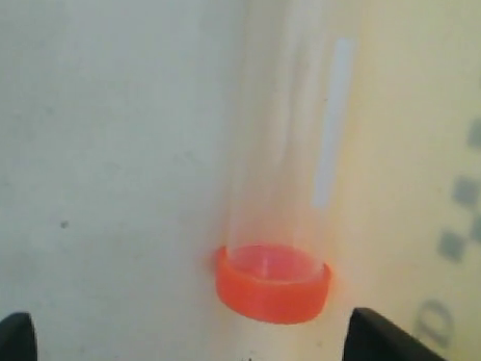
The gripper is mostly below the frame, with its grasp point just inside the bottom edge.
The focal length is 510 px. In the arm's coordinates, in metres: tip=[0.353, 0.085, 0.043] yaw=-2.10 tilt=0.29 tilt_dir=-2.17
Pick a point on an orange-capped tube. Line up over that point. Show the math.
Orange-capped tube: pixel (295, 79)
Going straight down, the gripper lands at: (147, 259)
Offset right in the picture ≈ 0.044 m
Offset up in the picture ≈ 0.055 m
Picture right, in the arm's axes = (cos(yaw), sin(yaw)) = (cos(-2.10), sin(-2.10)) = (-0.505, -0.863)
Picture up, in the arm's axes = (-sin(yaw), cos(yaw)) = (0.863, -0.505)
Move = offset right × picture right + offset up × picture up = 0.044 × (-0.505, -0.863) + 0.055 × (0.863, -0.505) = (0.025, -0.066) m
New position = tip + move = (0.353, 0.085) + (0.025, -0.066) = (0.378, 0.019) m
Distance to move = √(0.025² + (-0.066)²) = 0.071 m
Lined up to begin with (within 0.02 m)? 0.071 ≥ 0.02, so no
